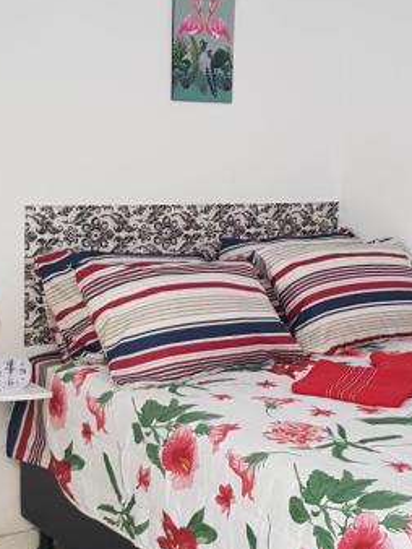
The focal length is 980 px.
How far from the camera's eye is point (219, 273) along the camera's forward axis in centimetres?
304

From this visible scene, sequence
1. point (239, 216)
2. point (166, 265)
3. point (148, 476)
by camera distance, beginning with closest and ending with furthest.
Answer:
1. point (148, 476)
2. point (166, 265)
3. point (239, 216)

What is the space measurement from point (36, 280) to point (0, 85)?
24.2 inches

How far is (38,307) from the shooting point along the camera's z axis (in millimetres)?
3165

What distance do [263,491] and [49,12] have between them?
5.51 ft

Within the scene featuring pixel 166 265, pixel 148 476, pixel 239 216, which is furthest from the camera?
pixel 239 216

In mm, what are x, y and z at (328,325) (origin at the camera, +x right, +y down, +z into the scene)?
(392, 164, 3147)

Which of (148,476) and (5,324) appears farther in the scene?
(5,324)

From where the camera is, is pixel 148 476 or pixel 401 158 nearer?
pixel 148 476

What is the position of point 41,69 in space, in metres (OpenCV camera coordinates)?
(-0.51, -0.63, 3.05)

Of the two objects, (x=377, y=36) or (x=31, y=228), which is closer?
(x=31, y=228)

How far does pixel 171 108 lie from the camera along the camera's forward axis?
3366 mm

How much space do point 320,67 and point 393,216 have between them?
63 cm

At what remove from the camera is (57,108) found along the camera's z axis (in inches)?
122

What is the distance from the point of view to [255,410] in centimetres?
248

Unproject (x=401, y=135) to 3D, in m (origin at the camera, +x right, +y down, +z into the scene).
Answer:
(0.73, -0.51, 3.66)

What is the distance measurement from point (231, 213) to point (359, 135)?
2.13ft

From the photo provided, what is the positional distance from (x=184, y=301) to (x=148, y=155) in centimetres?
67

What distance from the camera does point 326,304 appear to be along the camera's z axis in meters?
3.18

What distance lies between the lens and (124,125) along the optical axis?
3260 mm

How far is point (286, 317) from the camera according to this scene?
3.24m

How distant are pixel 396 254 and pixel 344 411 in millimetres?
1130

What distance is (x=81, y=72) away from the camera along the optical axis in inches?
124
